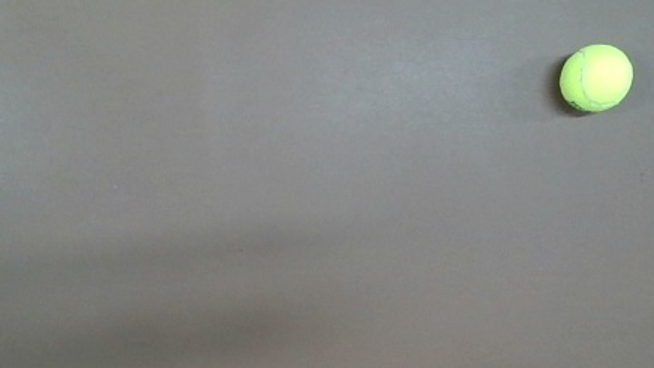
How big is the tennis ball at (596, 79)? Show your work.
Actual size ≈ 6.4 cm
Edges: (596, 45), (596, 111)
Size in pixels = 111 − 45 = 66 px
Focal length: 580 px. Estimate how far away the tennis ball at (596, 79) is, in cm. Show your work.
Depth = focal length × actual size / size in pixels = 580 × 6.4 / 66 = 56.2 cm
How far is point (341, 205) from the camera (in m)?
0.642
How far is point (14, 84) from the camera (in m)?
0.623
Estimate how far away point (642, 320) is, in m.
0.661
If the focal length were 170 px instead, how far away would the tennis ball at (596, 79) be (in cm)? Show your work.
Depth = focal length × actual size / size in pixels = 170 × 6.4 / 66 = 16.5 cm
